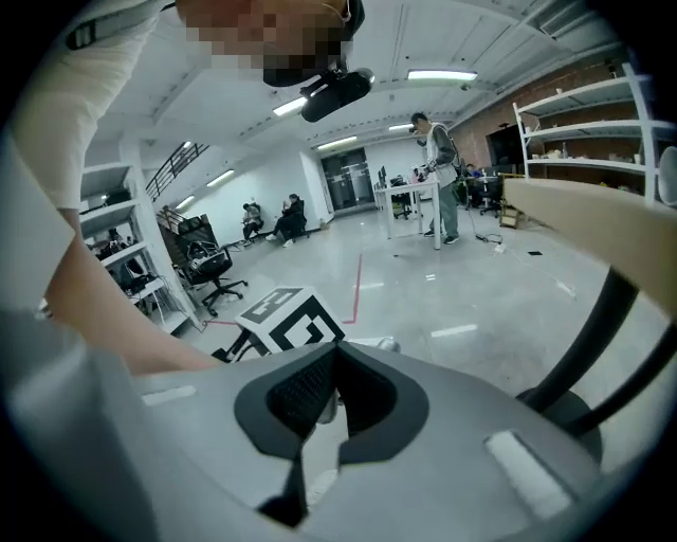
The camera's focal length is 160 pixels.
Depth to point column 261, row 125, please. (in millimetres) 2536 mm
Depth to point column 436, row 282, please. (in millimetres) 1160 mm
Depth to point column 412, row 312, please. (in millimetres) 948 mm
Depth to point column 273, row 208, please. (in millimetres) 4383 mm
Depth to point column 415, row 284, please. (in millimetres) 1210 mm
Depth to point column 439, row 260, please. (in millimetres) 1439 mm
